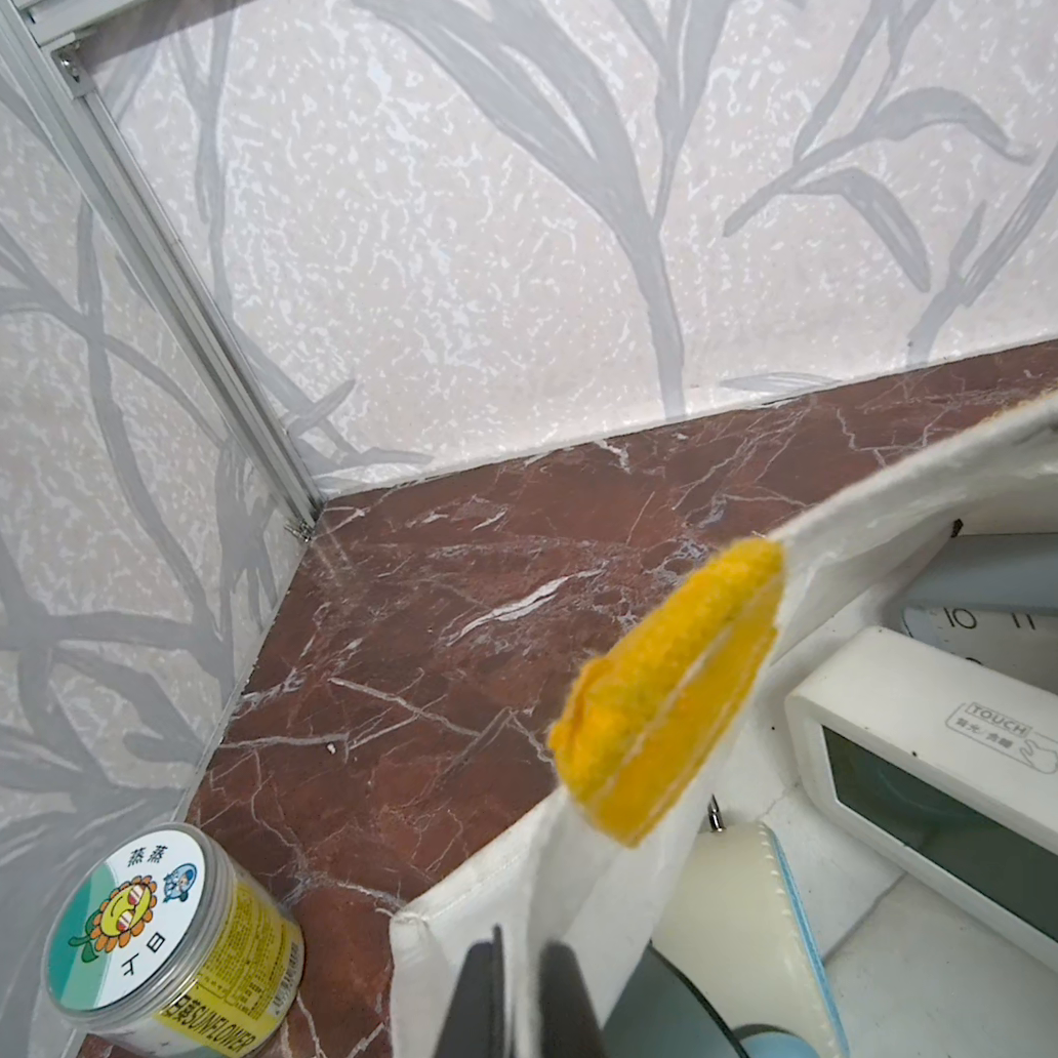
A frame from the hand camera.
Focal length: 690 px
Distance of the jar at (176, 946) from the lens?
0.289 meters
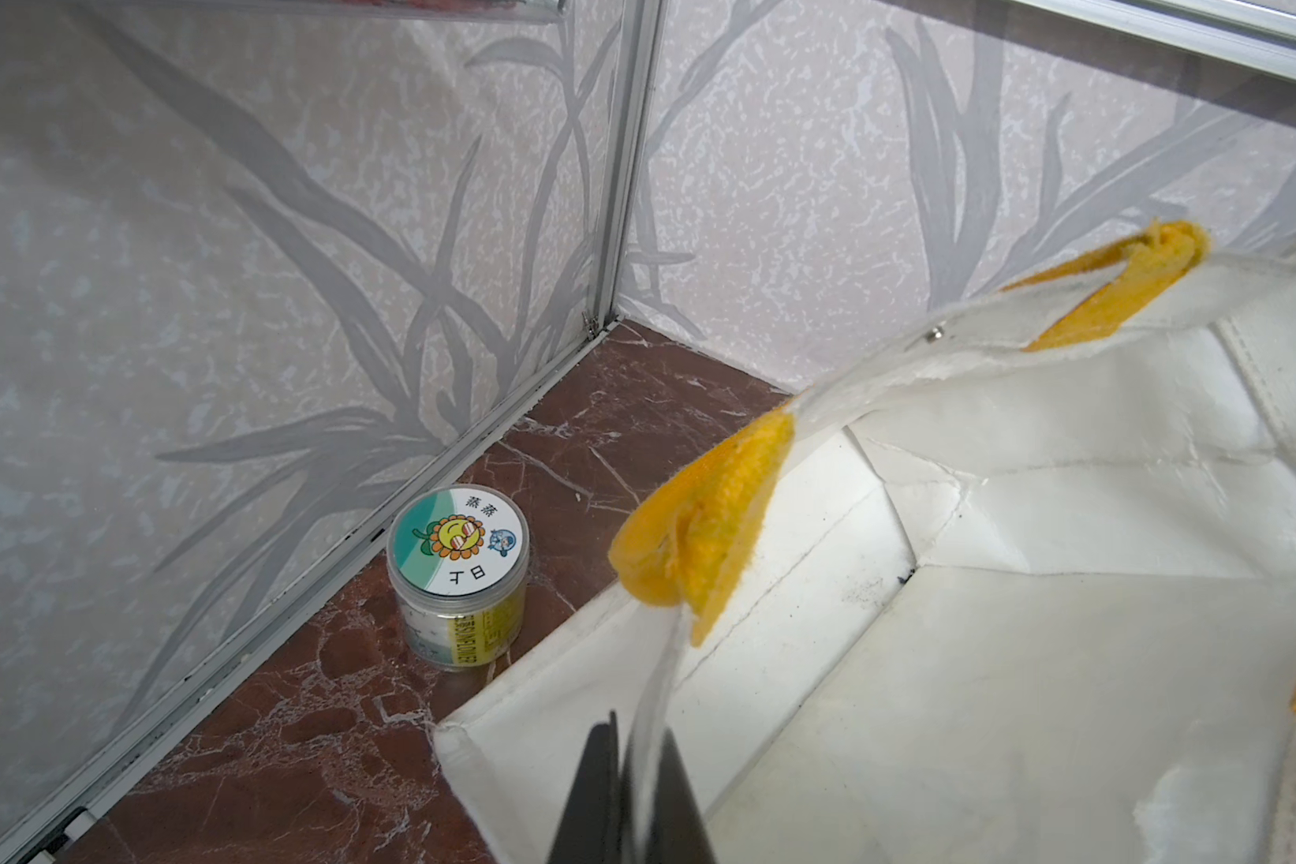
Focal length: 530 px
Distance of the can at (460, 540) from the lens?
0.320 meters
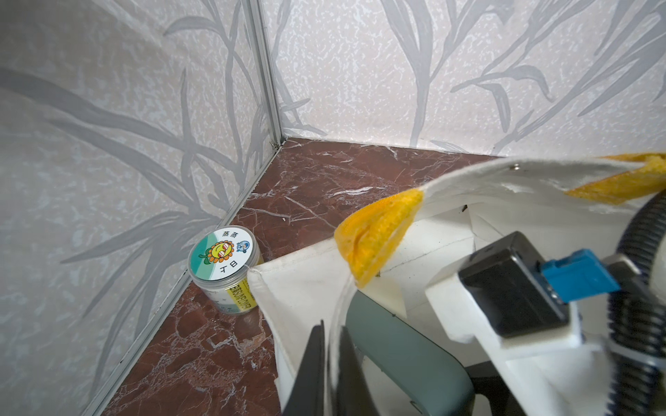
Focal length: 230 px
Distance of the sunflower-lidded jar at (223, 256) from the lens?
0.286 meters
